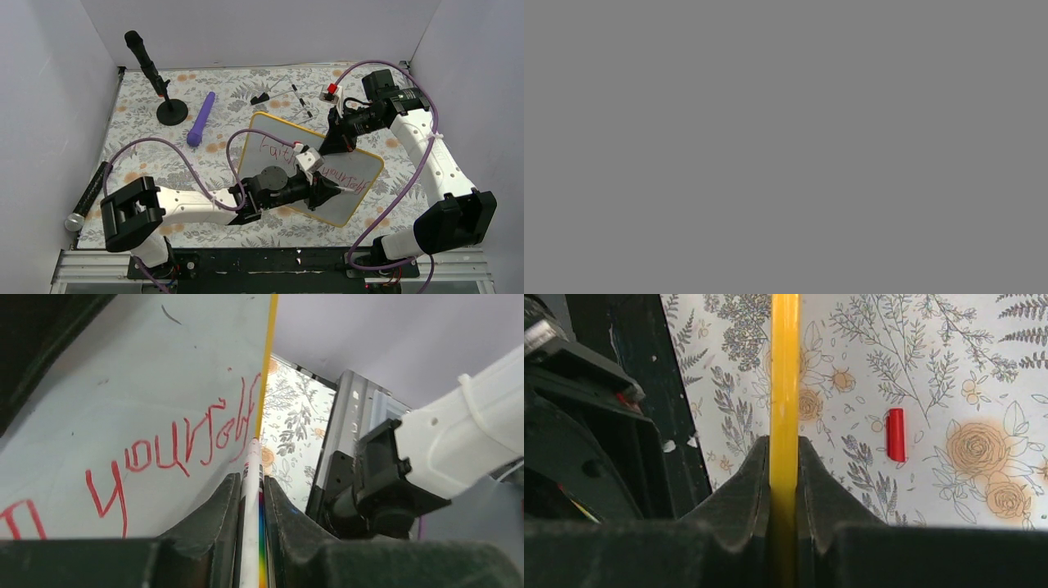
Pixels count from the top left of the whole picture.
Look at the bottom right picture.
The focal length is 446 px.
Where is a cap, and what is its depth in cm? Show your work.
Location: (896, 436)
Endpoints: (893, 408), (896, 462)
Apparent size = √((896 - 893)² + (462 - 408)²) = 54 px
Actual size ≈ 4.2 cm
Distance = focal length × actual size / apparent size = 446 × 4.2 / 54 = 34.7 cm
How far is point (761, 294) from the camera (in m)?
0.41
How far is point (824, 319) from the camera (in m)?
0.38
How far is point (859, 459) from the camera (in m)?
0.37
